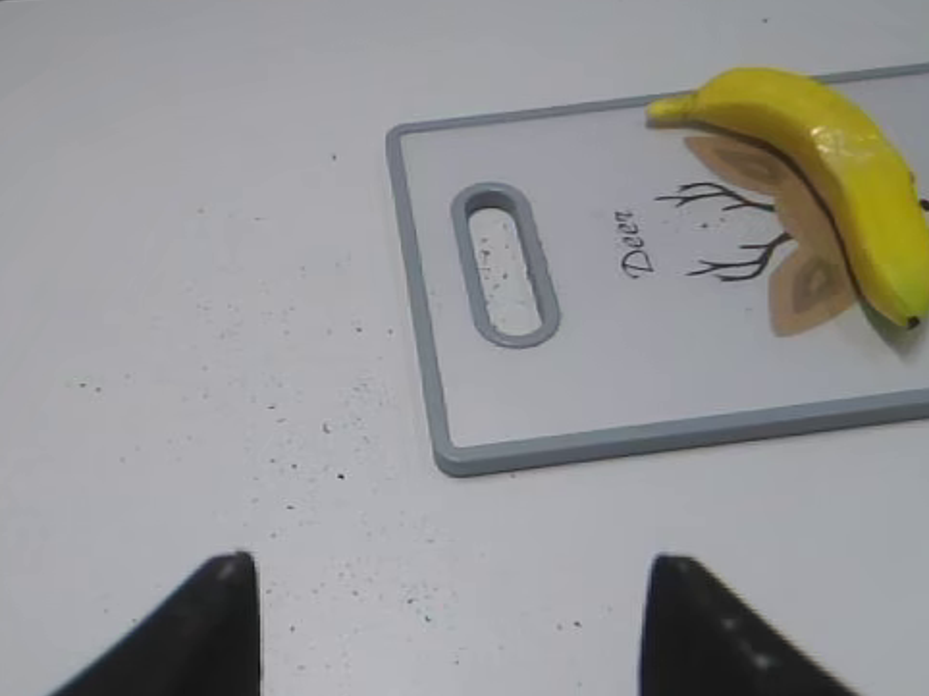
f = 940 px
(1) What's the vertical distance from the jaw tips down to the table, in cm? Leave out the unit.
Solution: 22.3
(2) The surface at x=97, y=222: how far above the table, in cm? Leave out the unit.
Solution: 0.0
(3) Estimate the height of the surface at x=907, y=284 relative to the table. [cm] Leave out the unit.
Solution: 3.3
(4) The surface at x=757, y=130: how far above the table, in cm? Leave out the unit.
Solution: 2.0
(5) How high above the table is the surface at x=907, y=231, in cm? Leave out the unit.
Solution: 3.6
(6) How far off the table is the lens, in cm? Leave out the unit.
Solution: 33.8
